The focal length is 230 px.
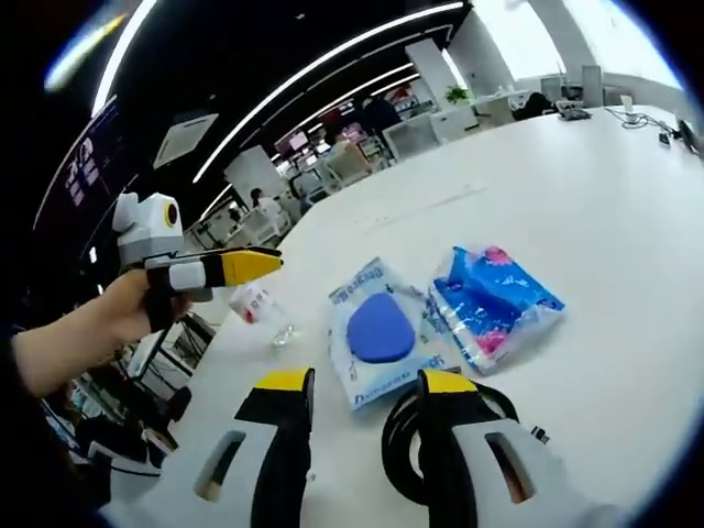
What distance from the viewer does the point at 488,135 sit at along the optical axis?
0.696 metres

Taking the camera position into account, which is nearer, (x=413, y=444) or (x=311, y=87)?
(x=413, y=444)

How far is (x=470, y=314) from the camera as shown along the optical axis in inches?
8.42

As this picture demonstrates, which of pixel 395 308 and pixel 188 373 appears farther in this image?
pixel 188 373

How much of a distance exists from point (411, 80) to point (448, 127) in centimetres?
327.5

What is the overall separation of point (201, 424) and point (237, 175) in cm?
601.4

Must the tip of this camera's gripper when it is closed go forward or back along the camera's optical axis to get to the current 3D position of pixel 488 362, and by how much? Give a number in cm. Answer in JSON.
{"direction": "forward", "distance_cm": 3.8}

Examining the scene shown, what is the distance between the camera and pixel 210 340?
70.2 centimetres

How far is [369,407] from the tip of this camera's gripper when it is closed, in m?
0.107

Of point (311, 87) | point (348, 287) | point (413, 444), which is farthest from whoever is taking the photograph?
point (311, 87)

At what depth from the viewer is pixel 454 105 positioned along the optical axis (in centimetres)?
258.0

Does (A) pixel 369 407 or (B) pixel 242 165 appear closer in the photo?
(A) pixel 369 407

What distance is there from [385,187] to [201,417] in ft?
2.690

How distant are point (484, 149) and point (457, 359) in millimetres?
682

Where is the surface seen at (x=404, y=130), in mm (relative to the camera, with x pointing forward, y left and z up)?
(1641, -338, 1128)

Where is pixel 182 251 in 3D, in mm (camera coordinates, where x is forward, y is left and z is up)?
(204, 205, 19)

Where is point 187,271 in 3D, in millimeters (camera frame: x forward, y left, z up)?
(148, 141, -2)

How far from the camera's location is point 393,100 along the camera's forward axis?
452.2cm

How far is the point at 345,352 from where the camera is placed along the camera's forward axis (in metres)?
0.257

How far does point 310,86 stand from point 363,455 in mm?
5791

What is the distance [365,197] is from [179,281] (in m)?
0.693

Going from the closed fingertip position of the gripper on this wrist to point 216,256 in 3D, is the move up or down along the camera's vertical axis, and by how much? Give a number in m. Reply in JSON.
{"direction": "up", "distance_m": 0.064}

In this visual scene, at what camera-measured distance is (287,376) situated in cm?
9.0

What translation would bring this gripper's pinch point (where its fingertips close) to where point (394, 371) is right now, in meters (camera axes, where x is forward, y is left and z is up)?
(0.081, -0.019, -0.045)

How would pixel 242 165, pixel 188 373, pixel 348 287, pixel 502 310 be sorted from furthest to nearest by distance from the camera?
pixel 242 165 > pixel 188 373 > pixel 348 287 > pixel 502 310

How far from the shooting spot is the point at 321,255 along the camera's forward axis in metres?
0.563

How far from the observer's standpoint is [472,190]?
423 millimetres
